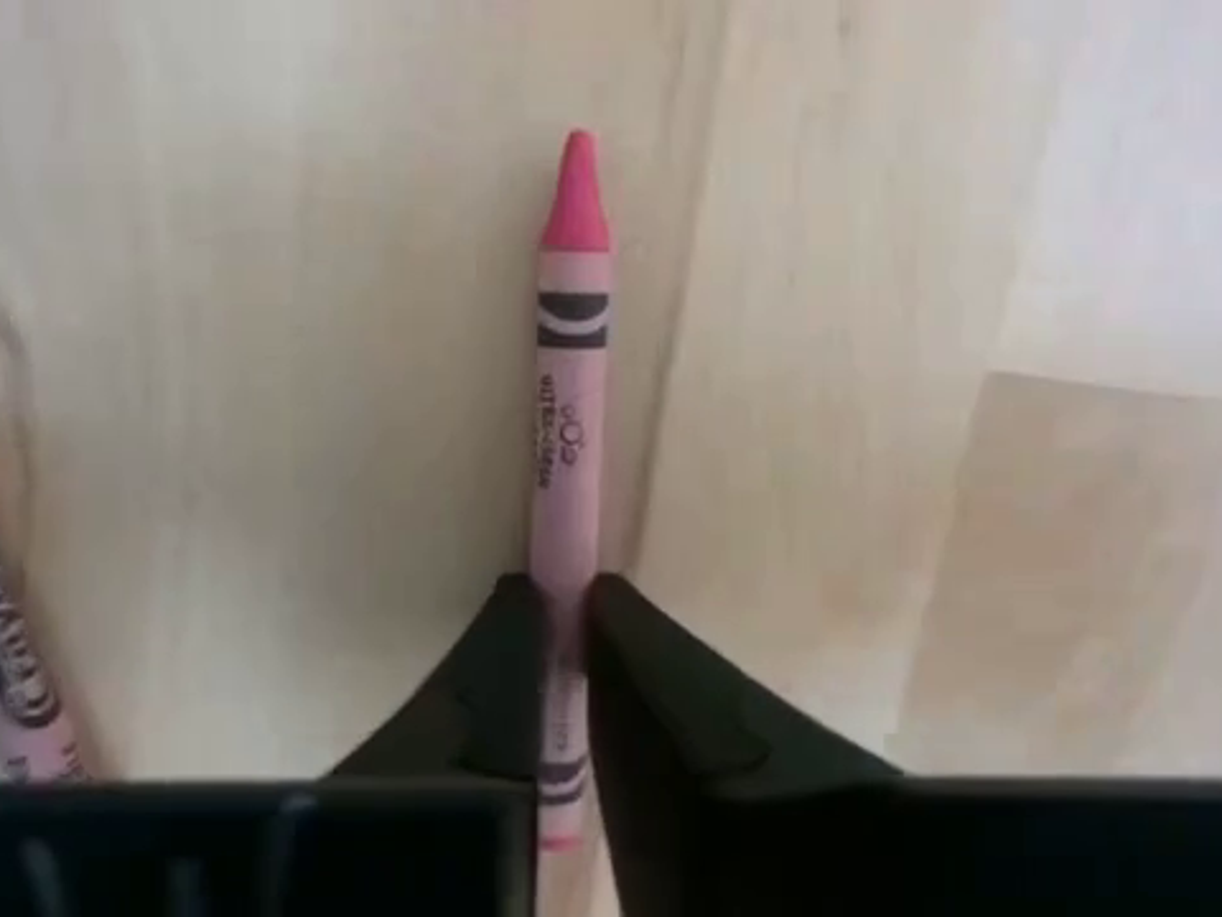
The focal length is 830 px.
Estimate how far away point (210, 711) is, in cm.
10.5
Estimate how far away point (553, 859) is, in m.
0.119
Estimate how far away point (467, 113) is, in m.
0.095
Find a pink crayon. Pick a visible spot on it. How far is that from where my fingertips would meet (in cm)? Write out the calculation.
Where the fingertips would meet: pixel (572, 602), depth ≈ 10.9 cm
Pink crayon: pixel (574, 276), depth ≈ 9.4 cm
Ahead = object depth - fingertip depth = 9.4 - 10.9 = -1.5 cm
Right of the fingertips ≈ -0.1 cm
Down from the fingertips ≈ -4.0 cm
Total distance = sqrt(ahead^2 + right^2 + down^2) = sqrt((-1.5)^2 + (-0.1)^2 + (-4.0)^2) = 4.3 cm
